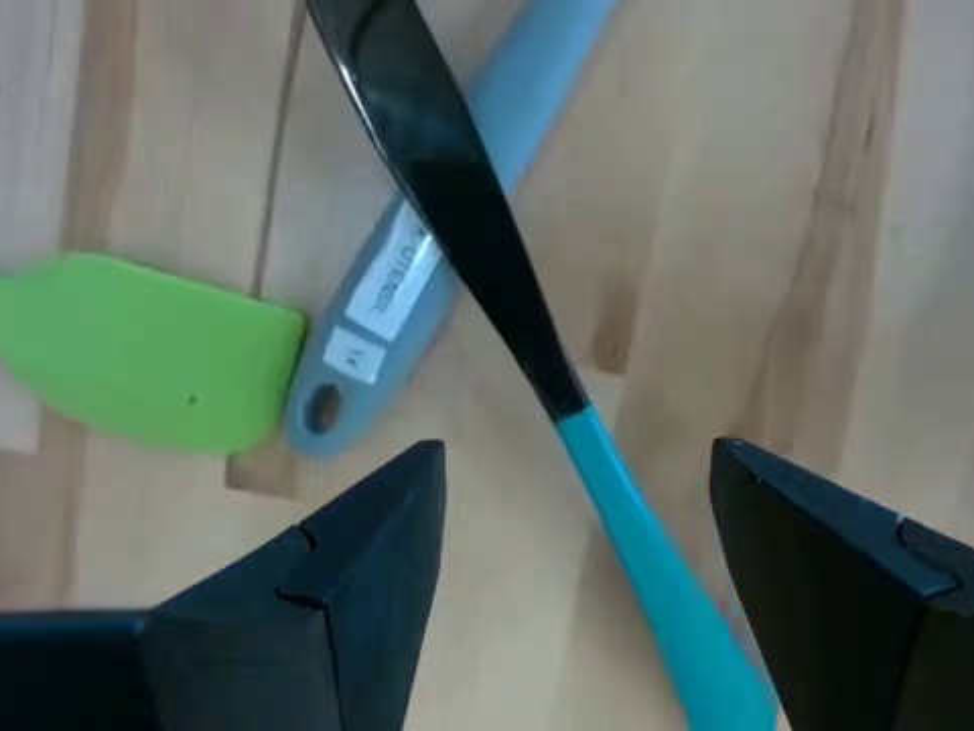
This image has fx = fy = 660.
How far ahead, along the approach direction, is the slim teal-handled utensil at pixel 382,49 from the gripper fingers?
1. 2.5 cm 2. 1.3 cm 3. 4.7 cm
3. 4.7 cm
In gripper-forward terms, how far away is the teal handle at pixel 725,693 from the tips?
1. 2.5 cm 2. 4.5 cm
1. 2.5 cm
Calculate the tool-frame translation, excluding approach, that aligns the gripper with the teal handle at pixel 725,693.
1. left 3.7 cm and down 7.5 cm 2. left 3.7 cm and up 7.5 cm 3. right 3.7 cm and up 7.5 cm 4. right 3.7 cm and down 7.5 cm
4. right 3.7 cm and down 7.5 cm
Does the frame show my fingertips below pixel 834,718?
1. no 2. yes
1. no
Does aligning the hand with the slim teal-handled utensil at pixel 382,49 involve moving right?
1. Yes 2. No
2. No
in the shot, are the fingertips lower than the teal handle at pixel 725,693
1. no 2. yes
1. no
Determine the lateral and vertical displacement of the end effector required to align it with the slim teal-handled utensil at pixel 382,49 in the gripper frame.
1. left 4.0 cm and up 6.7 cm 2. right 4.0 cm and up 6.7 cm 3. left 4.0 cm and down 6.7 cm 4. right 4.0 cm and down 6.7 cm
1. left 4.0 cm and up 6.7 cm
